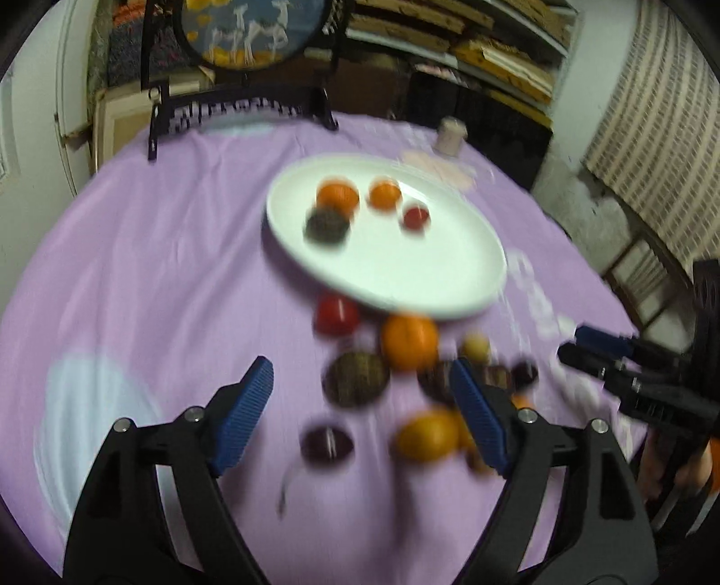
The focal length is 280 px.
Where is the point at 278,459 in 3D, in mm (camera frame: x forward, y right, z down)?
(131, -47, 99)

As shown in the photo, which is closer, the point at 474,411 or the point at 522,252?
the point at 474,411

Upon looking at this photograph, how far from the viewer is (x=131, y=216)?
0.748 ft

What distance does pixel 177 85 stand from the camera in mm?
736

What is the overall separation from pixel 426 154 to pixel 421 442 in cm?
56.8

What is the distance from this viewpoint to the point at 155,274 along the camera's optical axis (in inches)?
7.46

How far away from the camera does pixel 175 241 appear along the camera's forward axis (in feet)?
0.72

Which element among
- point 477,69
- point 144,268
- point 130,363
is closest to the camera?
point 130,363

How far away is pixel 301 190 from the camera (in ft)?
0.95

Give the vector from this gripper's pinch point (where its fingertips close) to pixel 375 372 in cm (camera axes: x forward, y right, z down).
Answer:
(3.1, 1.0, 1.7)

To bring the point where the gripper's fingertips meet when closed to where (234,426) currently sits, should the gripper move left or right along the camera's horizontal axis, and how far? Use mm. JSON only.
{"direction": "left", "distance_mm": 40}

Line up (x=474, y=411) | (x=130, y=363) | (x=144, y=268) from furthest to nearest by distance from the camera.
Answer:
(x=144, y=268)
(x=130, y=363)
(x=474, y=411)

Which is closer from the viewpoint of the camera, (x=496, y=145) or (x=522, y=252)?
(x=522, y=252)

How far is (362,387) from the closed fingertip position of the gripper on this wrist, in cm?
3.5

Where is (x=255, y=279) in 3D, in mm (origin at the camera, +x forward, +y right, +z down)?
(213, -84, -5)

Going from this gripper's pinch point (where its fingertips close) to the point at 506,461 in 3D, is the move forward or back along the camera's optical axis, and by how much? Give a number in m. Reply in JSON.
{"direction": "back", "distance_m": 0.072}

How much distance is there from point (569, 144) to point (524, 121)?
1.202 feet

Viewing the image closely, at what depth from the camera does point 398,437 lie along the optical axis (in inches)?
5.58

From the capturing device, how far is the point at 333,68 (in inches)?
18.17

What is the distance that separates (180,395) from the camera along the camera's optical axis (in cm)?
13.4

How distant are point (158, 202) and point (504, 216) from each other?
51.5cm

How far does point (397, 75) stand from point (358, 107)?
24.6cm

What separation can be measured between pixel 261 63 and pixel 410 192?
389 mm

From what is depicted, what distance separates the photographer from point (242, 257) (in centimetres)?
22.0

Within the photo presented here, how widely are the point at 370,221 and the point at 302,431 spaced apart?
0.739 feet

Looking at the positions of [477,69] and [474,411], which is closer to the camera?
[474,411]

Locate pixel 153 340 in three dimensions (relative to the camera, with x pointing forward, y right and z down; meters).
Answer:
(0.150, -0.144, 0.038)
